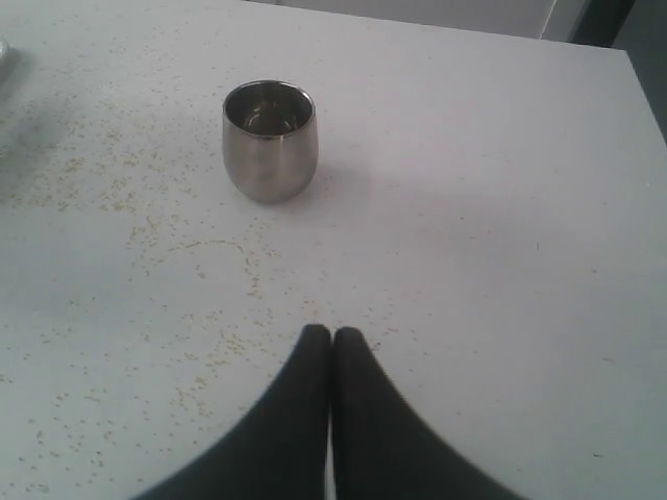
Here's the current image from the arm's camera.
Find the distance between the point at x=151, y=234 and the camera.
0.387 m

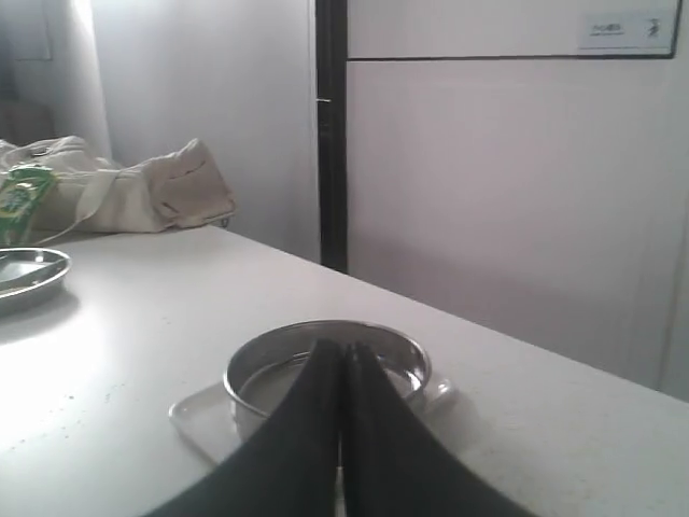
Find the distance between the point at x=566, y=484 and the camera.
0.472 m

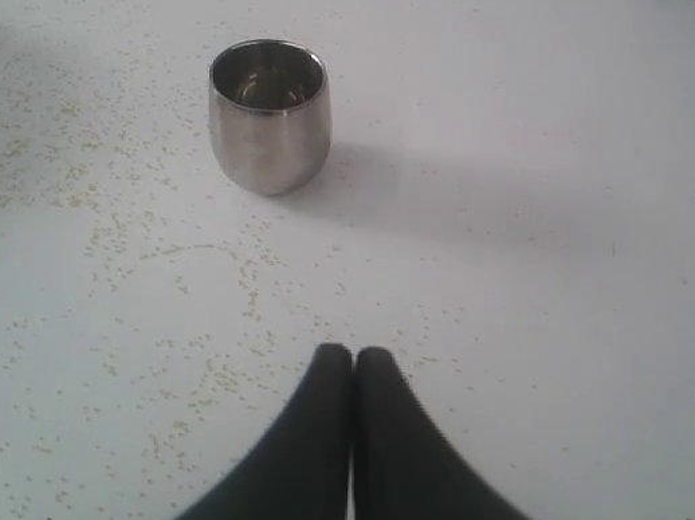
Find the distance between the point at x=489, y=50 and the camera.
0.527 m

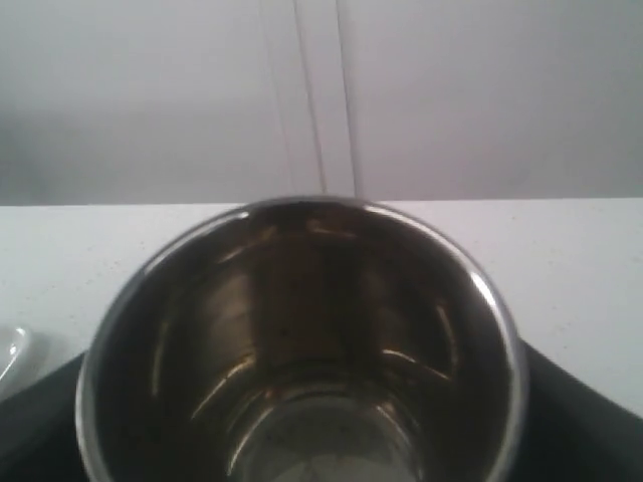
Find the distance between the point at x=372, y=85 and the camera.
0.484 m

